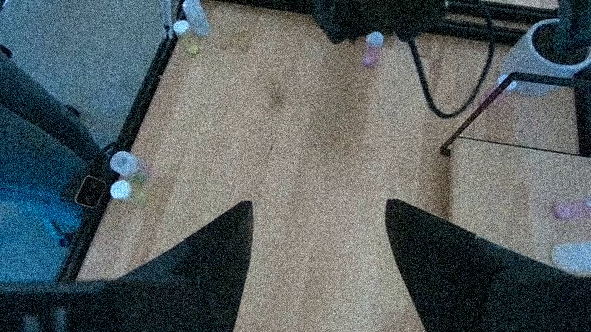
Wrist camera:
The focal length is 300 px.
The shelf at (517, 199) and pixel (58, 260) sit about 65.4 in from each other.
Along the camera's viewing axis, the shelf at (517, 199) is 15.9 in out.
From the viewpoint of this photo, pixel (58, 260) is 51.4 in away.
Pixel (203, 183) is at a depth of 19.0 in.
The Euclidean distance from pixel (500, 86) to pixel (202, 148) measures 16.8 in.
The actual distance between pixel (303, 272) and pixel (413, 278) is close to 14.2 in.
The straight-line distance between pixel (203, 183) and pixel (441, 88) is 17.2 in.
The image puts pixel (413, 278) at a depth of 3.6 in.
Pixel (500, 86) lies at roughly 13.3 in from the camera.
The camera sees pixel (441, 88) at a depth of 20.4 in.
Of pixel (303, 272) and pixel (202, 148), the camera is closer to pixel (303, 272).
